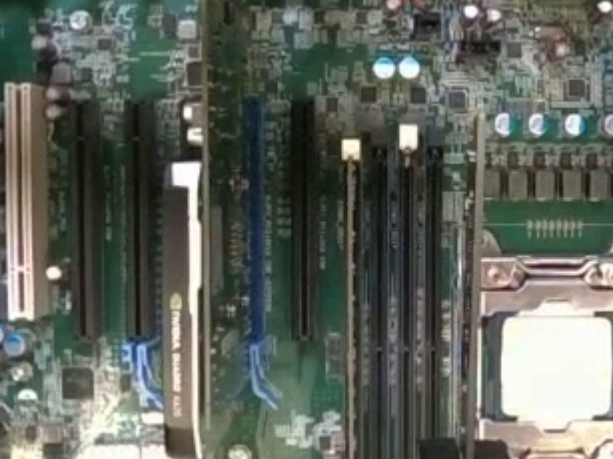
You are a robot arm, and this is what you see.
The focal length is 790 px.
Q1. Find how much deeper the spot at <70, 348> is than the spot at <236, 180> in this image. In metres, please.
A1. 0.047 m

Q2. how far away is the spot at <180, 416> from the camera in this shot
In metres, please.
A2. 0.239 m

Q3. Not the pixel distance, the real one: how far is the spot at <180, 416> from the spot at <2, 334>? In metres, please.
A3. 0.103 m

